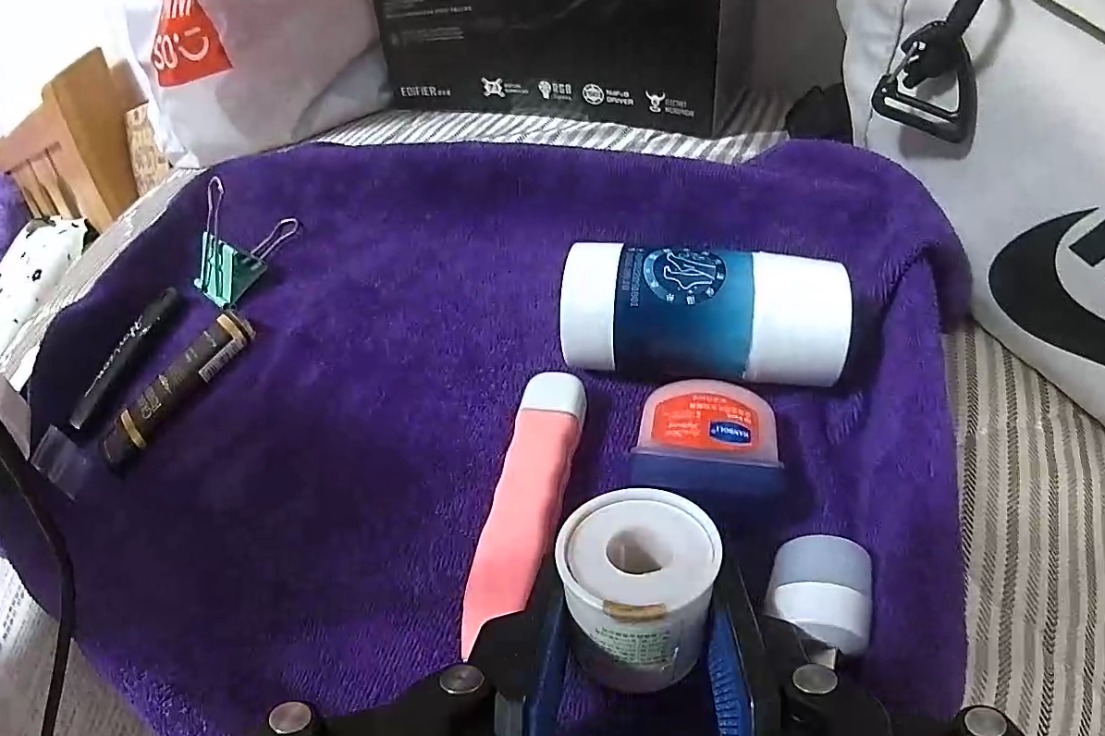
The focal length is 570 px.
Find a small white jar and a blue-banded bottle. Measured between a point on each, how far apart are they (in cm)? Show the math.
Small white jar: pixel (639, 584), depth ≈ 9.6 cm
Blue-banded bottle: pixel (706, 316), depth ≈ 13.8 cm
Gap in the image plane ≈ 5.7 cm
Depth gap = 13.8 - 9.6 = 4.2 cm
Straight-line distance = √(gap in the image plane² + depth gap²) = √(5.7² + 4.2²) = 7.1 cm
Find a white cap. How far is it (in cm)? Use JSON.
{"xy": [819, 584], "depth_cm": 10.4}
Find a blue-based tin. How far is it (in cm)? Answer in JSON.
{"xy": [708, 436], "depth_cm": 12.8}
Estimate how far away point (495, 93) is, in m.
0.280
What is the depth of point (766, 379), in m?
0.147
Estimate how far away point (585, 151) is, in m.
0.185
